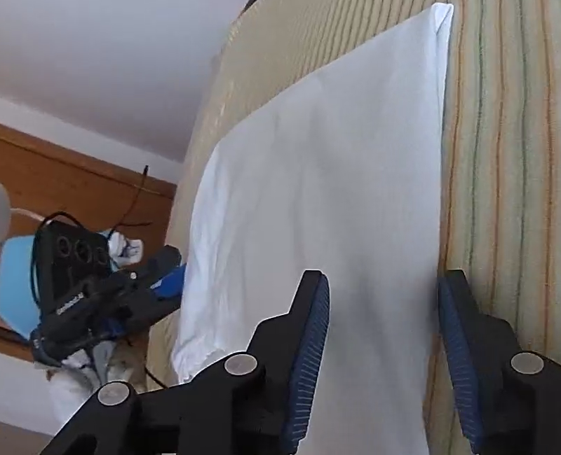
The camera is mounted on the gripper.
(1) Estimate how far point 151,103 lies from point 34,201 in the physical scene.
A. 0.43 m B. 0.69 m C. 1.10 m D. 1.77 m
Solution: B
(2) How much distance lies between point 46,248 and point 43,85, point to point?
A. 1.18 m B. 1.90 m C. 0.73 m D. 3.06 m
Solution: A
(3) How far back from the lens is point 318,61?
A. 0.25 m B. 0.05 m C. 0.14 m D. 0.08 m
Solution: A
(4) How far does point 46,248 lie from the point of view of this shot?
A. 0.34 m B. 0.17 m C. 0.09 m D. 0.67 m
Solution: A
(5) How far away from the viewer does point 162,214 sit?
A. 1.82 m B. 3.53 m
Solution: A
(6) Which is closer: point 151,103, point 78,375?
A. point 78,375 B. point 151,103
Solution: A
